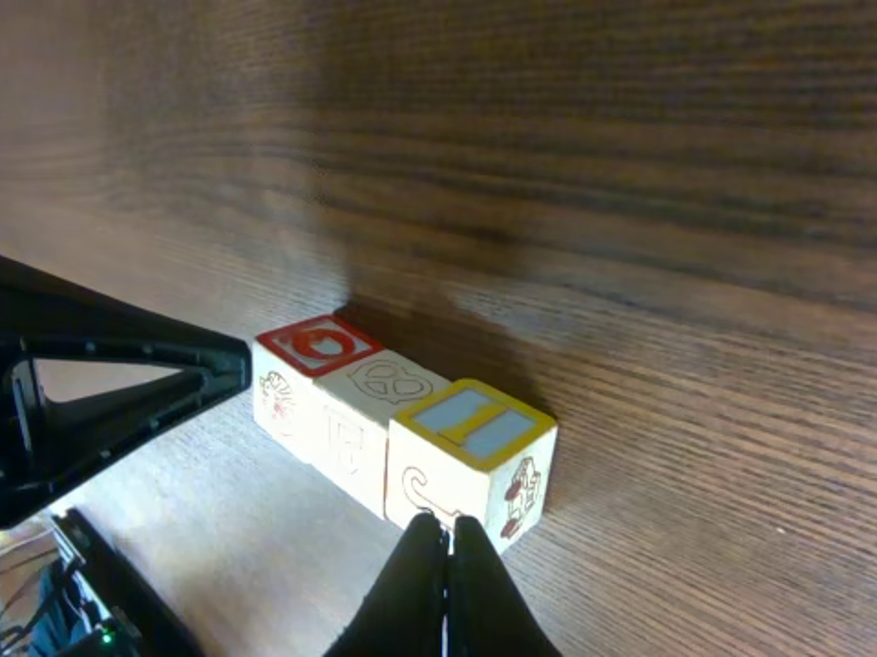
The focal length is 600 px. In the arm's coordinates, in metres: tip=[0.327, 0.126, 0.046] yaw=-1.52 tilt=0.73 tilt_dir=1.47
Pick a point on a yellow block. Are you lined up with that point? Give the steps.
Yellow block: pixel (475, 422)
Spot straight below the gripper: (610, 419)
Error right in the image: about -0.026 m
Error up in the image: about -0.004 m
Image right, in the arm's axes = (cos(yaw), sin(yaw)) = (cos(-1.52), sin(-1.52)) = (0.051, -0.999)
Image up, in the arm's axes = (-sin(yaw), cos(yaw)) = (0.999, 0.051)
Move = error right * image right + error up * image up = -0.026 * (0.051, -0.999) + (-0.004) * (0.999, 0.051) = (-0.005, 0.026) m
Goal = tip + move = (0.327, 0.126) + (-0.005, 0.026) = (0.322, 0.152) m
Length of the move = sqrt((-0.005)^2 + 0.026^2) = 0.026 m
Lined up (within 0.02 m)? 0.026 >= 0.02, so no
